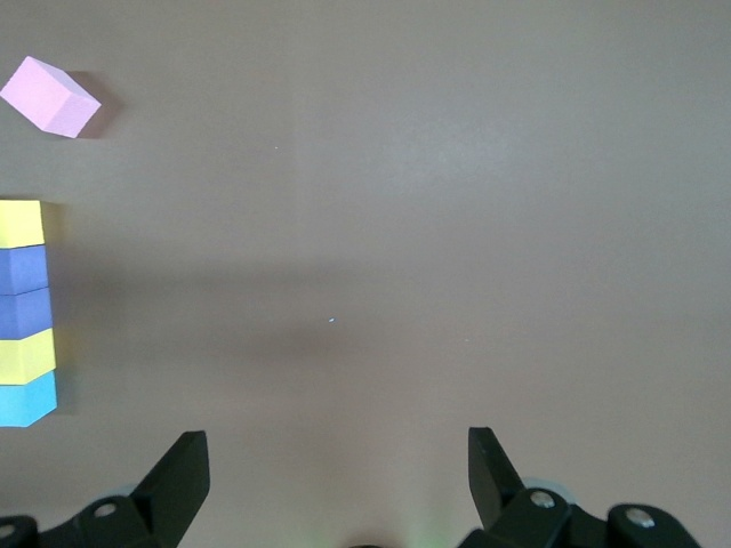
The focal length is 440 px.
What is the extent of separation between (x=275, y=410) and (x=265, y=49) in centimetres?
49.9

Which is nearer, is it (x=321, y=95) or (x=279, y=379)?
(x=321, y=95)

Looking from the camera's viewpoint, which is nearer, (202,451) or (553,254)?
(202,451)

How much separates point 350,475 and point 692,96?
2.336 ft

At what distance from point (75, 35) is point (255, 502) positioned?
2.303 ft

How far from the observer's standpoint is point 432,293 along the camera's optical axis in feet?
2.04

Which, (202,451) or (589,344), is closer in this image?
(202,451)

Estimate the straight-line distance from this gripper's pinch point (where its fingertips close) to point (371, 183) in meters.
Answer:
0.47

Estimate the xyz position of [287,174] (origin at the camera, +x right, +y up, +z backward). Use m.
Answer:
(-0.109, 0.137, -0.595)

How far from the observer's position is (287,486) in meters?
0.68

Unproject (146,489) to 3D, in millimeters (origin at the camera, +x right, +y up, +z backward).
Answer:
(-58, -56, -115)

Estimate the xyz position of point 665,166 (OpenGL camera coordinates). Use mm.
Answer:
(400, 148, -590)

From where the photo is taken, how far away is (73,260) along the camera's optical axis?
61.6cm

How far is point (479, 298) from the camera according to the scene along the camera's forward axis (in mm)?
623

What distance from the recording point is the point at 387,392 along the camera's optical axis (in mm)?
648

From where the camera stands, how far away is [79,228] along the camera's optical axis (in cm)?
60.8

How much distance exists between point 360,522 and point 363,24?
71.8cm

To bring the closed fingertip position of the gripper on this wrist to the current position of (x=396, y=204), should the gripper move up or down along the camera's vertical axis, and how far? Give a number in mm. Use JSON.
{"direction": "up", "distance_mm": 156}

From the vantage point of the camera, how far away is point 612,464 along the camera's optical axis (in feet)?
2.19

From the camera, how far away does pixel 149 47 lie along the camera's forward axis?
1.863 ft

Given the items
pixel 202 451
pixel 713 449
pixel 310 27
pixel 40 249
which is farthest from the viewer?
pixel 713 449

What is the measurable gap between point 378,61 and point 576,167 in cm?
29.8

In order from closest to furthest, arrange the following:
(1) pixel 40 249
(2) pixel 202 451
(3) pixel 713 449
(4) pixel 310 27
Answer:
(2) pixel 202 451 → (4) pixel 310 27 → (1) pixel 40 249 → (3) pixel 713 449

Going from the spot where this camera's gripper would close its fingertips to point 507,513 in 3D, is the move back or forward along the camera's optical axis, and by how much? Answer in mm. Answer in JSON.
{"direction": "back", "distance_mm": 60}

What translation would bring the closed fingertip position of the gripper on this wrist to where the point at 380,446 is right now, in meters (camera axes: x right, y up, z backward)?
(0.030, -0.198, -0.499)

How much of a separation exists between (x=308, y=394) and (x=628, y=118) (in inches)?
22.89

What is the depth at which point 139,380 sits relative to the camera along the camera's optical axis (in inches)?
25.44
